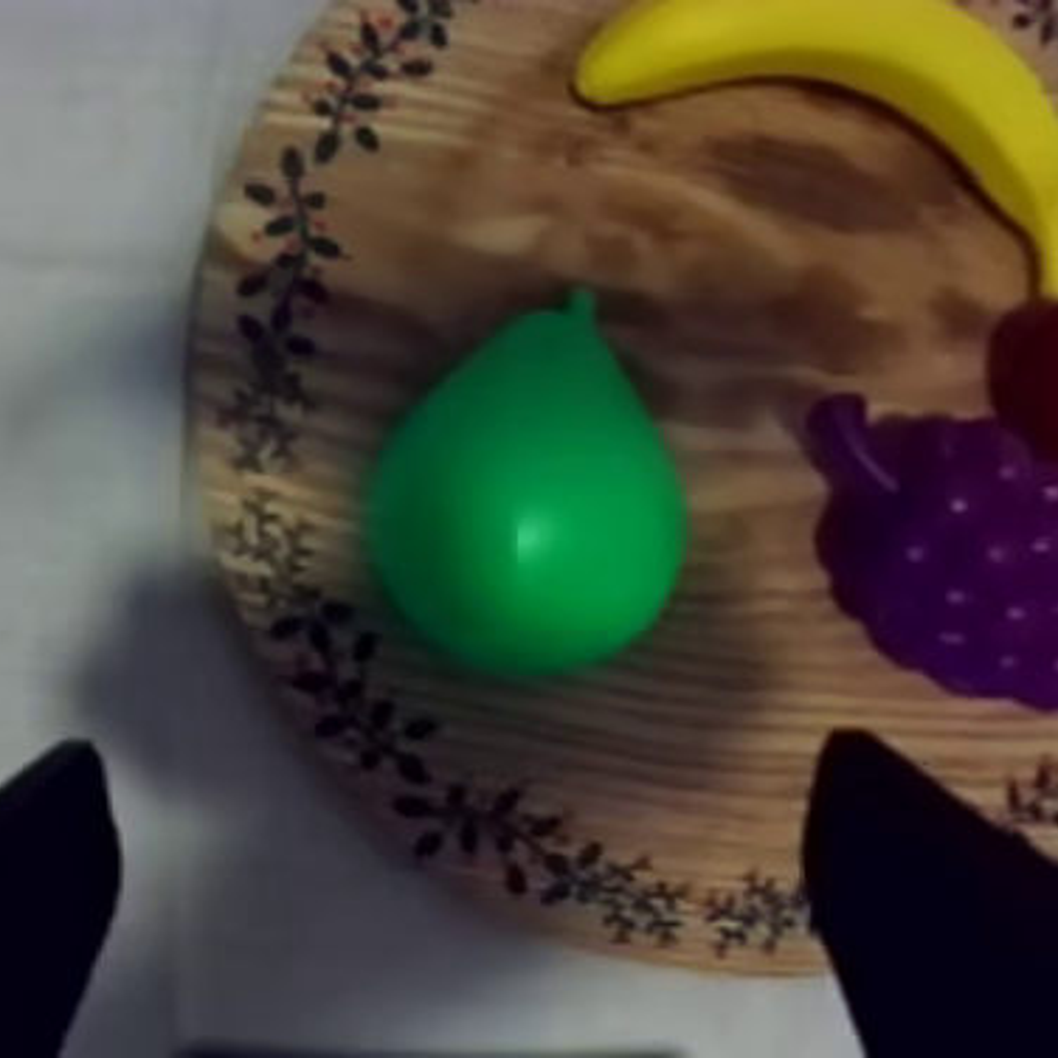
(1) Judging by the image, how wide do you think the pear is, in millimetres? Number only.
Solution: 61
